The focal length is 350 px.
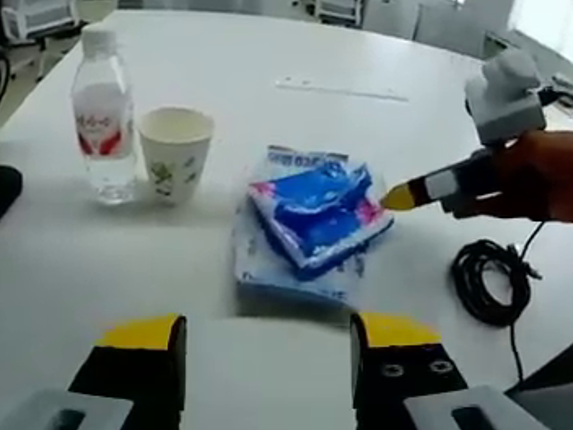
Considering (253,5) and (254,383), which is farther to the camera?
(253,5)

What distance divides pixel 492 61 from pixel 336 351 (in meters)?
0.274

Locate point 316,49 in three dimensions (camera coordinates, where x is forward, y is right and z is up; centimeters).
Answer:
(82.4, 8.3, 42.9)

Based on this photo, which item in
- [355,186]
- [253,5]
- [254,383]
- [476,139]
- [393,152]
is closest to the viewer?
[254,383]

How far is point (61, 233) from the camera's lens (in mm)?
278

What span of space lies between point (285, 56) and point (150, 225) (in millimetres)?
582

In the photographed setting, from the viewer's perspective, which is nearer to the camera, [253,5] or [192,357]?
[192,357]

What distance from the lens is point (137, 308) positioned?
0.818 ft

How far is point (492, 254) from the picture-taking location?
349 millimetres

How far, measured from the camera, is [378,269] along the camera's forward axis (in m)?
0.328

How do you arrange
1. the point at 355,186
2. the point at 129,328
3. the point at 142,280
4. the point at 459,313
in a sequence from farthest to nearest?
the point at 355,186
the point at 459,313
the point at 142,280
the point at 129,328

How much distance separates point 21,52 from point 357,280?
11.155 feet

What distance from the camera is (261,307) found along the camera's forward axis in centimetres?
27.7

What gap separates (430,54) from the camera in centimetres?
107.8

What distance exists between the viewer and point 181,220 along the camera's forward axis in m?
0.325

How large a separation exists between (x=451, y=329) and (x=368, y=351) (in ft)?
0.802

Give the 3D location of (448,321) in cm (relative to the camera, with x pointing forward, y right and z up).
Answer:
(29.3, 15.4, -10.6)

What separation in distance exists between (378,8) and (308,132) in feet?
11.142

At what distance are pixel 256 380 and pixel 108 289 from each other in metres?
0.139

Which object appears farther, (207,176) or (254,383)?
(207,176)

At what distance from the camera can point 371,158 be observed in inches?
18.52

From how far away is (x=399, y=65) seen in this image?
86.7cm

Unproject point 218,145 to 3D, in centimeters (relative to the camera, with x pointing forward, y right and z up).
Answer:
(42.7, -8.6, 8.8)
